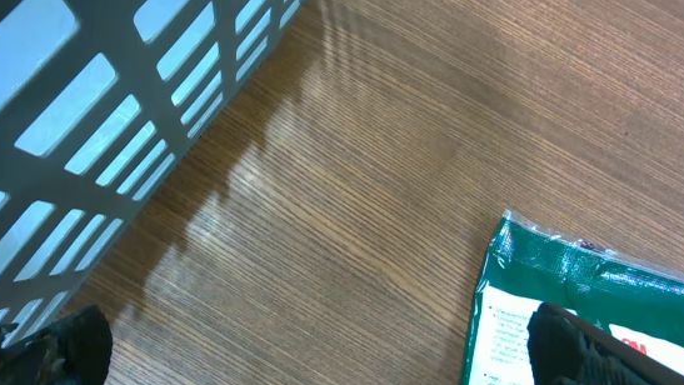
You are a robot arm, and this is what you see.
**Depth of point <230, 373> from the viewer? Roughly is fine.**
Looking through the camera, point <230, 373> is about 21 centimetres away.

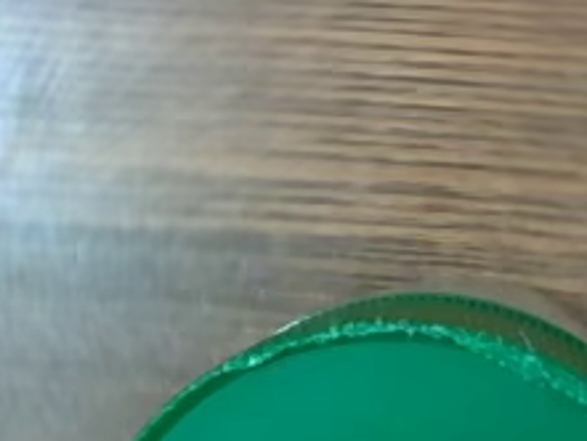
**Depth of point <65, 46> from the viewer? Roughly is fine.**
Looking through the camera, point <65, 46> is about 18 centimetres away.

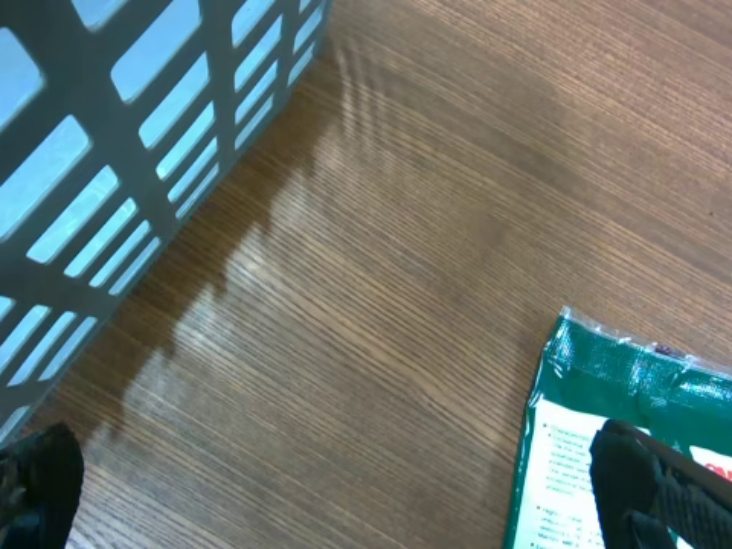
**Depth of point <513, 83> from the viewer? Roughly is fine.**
Looking through the camera, point <513, 83> is about 28 centimetres away.

